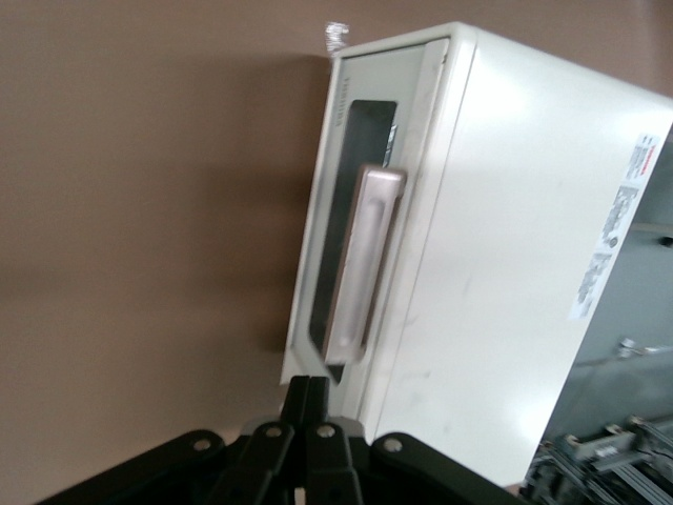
Query: how wide the handle seen at x=360, y=263 is?
Result: 2.6cm
Query: How long is the handle seen at x=360, y=263, measured along its longest visible side?
Result: 13.5cm
